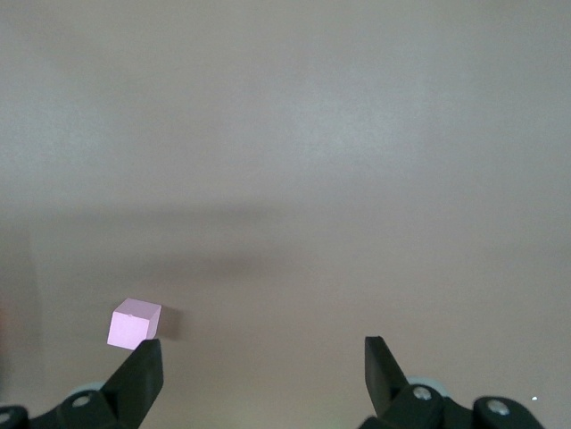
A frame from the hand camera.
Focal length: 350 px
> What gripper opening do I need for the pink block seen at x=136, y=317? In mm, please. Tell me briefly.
The real width of the pink block seen at x=136, y=317 is roughly 74 mm.
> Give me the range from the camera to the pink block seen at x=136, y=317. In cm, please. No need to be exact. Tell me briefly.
The depth of the pink block seen at x=136, y=317 is 56 cm.
